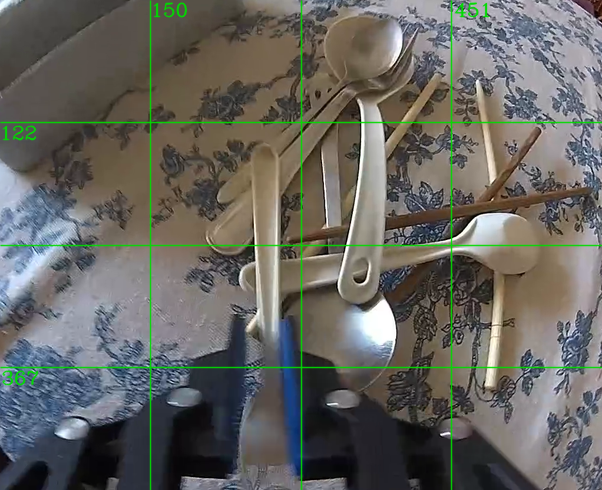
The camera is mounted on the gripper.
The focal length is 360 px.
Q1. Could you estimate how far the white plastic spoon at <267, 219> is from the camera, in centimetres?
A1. around 14.7 cm

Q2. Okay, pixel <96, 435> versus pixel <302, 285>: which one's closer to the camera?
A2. pixel <96, 435>

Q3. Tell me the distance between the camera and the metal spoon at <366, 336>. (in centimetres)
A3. around 13.4 cm

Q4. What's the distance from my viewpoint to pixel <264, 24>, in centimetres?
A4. around 22.2 cm

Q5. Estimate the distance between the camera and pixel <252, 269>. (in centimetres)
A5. around 14.6 cm

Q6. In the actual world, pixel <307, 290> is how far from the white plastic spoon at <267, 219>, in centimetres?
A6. around 3.3 cm

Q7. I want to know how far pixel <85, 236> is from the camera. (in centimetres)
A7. around 14.8 cm

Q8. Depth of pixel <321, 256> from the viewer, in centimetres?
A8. around 14.2 cm

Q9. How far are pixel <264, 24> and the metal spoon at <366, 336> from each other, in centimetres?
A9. around 21.6 cm

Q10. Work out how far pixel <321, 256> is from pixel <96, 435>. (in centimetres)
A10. around 10.2 cm

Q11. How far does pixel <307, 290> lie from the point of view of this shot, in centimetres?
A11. around 14.2 cm

